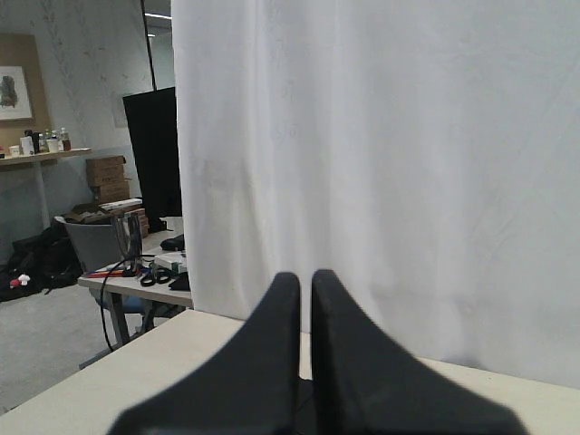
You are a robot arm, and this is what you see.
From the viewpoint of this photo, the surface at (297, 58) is 78 cm away.
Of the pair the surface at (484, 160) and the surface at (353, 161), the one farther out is the surface at (353, 161).
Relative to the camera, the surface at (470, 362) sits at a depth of 75 cm.
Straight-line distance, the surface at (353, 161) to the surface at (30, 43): 400 cm.
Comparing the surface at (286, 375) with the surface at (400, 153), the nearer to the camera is the surface at (286, 375).
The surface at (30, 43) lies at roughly 380 cm from the camera.
